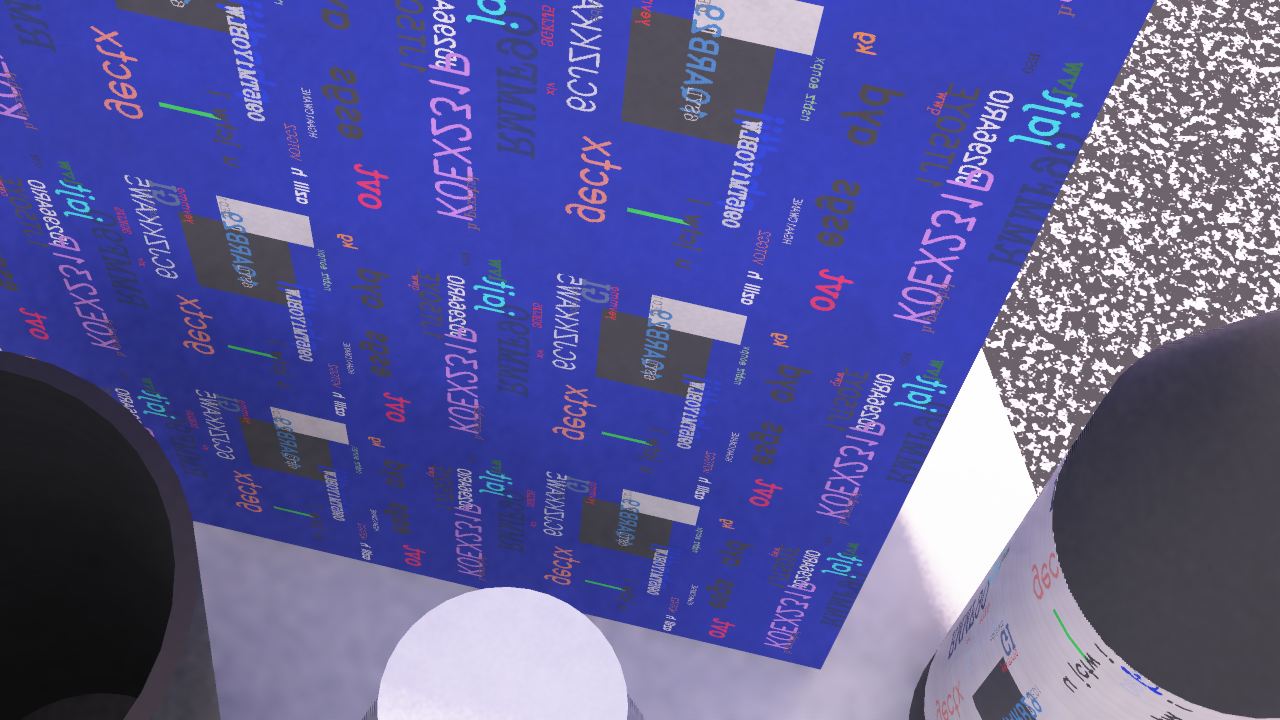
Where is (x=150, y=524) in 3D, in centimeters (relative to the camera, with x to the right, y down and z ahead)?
(-7.3, 2.5, 24.7)

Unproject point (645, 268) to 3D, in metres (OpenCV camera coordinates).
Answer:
(0.001, -0.013, 0.227)

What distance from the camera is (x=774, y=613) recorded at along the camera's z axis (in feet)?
1.049

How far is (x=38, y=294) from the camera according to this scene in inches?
10.77

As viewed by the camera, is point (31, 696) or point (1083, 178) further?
point (1083, 178)

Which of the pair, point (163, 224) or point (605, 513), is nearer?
point (163, 224)

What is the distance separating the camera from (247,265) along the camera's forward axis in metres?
0.250

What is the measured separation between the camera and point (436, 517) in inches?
12.44

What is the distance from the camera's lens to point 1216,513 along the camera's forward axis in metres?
0.213

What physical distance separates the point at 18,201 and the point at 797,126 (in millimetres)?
125

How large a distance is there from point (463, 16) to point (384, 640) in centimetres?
17.8

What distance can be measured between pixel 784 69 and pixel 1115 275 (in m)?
0.232

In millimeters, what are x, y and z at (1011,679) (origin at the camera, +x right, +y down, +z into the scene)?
(61, 52, 272)

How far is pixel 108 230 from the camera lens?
0.250 metres

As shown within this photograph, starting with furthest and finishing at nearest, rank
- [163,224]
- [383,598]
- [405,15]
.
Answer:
1. [383,598]
2. [163,224]
3. [405,15]

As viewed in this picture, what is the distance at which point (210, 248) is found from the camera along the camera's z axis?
0.815 ft

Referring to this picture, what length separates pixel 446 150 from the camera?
21.4cm

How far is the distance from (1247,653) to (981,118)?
0.085 m

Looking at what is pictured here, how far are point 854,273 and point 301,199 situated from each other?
0.078 m

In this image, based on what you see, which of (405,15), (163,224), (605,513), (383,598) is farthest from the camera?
(383,598)

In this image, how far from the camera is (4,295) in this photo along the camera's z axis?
27.6cm

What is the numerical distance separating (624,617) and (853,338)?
0.413 feet

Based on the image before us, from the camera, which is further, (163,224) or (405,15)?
(163,224)
